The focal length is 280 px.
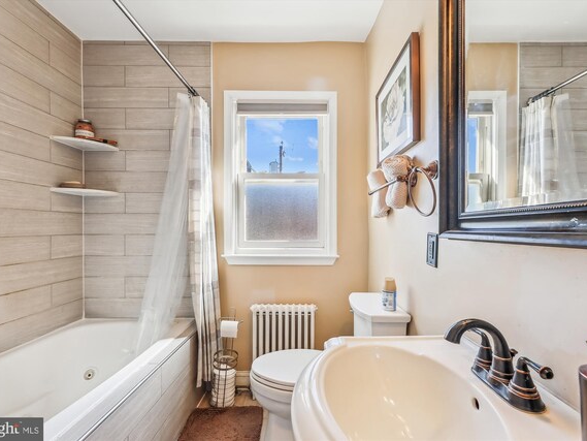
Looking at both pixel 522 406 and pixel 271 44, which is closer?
pixel 522 406

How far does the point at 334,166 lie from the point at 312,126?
373mm

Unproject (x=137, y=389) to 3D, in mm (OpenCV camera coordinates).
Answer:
(-644, 703, 1175)

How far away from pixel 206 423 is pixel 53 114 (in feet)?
6.91

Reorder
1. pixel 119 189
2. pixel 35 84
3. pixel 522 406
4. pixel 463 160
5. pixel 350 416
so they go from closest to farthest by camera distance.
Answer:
pixel 522 406, pixel 350 416, pixel 463 160, pixel 35 84, pixel 119 189

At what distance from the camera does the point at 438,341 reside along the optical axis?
2.69 ft

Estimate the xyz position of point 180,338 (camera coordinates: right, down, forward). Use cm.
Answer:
(-67, 69, 166)

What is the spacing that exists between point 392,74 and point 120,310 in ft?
7.58

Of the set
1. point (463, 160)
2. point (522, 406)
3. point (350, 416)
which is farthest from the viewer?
point (463, 160)

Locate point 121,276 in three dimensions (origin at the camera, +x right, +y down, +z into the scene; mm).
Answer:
(-1224, 397, 2021)

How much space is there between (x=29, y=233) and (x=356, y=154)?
206 cm

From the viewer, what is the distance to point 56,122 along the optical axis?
181 cm

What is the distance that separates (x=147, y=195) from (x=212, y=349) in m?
1.16

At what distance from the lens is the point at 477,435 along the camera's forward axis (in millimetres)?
560

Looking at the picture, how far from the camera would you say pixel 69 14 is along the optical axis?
1.79m

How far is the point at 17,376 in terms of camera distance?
1.45 meters

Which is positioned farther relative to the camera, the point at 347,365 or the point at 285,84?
the point at 285,84

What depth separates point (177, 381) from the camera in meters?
1.55

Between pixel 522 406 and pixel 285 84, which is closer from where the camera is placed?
pixel 522 406

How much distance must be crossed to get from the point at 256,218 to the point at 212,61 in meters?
1.17

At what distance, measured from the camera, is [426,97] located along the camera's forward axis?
111 centimetres

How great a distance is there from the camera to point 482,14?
779mm

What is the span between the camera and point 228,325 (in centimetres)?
180
